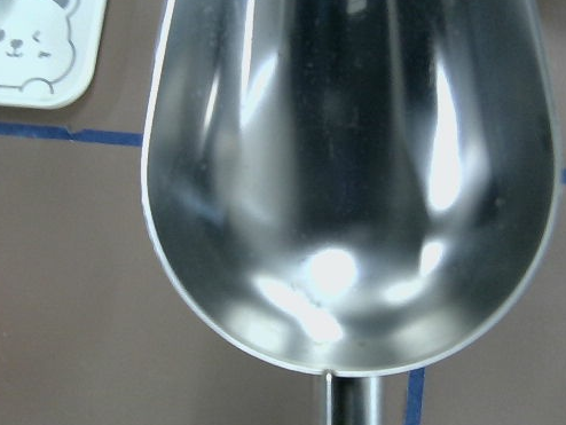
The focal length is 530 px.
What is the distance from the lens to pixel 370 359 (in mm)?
148

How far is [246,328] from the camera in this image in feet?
0.522

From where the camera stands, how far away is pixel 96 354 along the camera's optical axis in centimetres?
36.5

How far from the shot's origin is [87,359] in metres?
0.366

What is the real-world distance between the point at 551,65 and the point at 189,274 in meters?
0.289

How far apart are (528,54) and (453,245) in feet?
0.207

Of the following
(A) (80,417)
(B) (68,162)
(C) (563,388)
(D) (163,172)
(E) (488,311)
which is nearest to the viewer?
(E) (488,311)

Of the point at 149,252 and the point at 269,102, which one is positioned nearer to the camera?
the point at 269,102

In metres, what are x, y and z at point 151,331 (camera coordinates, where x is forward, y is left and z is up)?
(0.360, 0.089, -0.081)

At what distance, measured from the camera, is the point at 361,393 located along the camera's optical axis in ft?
0.441

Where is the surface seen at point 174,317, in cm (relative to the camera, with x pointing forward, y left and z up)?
(35.9, 7.3, -7.1)

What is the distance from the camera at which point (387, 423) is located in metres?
0.323

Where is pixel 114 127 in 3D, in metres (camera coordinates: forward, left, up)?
(0.388, 0.122, 0.061)

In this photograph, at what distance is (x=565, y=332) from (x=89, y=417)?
31.0cm

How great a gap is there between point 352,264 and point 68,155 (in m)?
0.285

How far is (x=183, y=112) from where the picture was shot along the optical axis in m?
0.180

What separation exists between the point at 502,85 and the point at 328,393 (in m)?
0.110

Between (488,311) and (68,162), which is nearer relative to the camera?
(488,311)

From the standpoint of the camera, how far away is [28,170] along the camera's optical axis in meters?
0.395

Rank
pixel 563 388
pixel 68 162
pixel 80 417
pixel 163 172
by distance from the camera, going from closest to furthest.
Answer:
pixel 163 172
pixel 563 388
pixel 80 417
pixel 68 162

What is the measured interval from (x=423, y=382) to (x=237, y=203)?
0.203 meters

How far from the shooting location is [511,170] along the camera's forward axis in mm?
164

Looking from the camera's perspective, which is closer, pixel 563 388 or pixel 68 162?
pixel 563 388
